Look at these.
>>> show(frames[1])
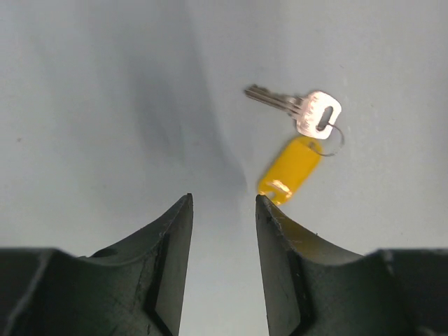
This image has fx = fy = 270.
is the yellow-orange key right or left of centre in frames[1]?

right

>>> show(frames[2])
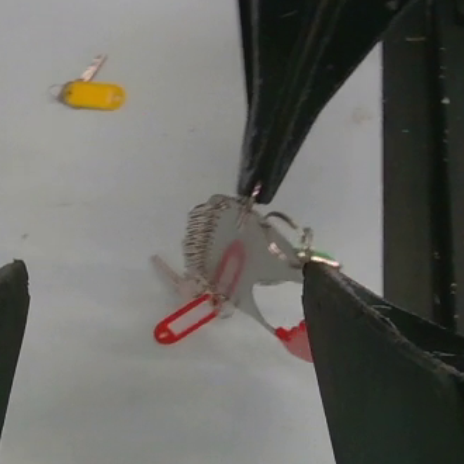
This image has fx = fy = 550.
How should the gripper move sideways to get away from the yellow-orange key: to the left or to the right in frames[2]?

right

